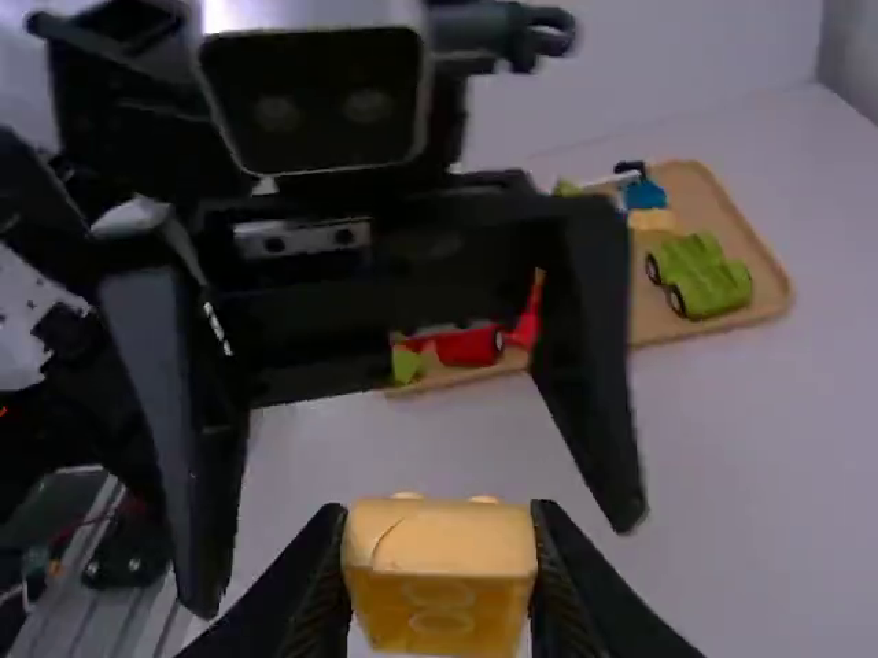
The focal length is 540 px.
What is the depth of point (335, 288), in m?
0.16
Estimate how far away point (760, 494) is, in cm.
34.3
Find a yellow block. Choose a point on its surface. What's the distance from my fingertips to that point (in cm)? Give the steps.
Where the fingertips would meet: pixel (444, 532), depth ~ 9.5 cm
Yellow block: pixel (439, 568), depth ~ 8.1 cm
Forward = object depth - fingertip depth = 8.1 - 9.5 = -1.4 cm
Right of the fingertips ~ -0.1 cm
Down from the fingertips ~ 0.0 cm
Straight-line distance = sqrt(forward**2 + right**2 + down**2) = sqrt((-1.4)**2 + (-0.1)**2 + 0.0**2) = 1.4 cm
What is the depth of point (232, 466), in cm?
14.6
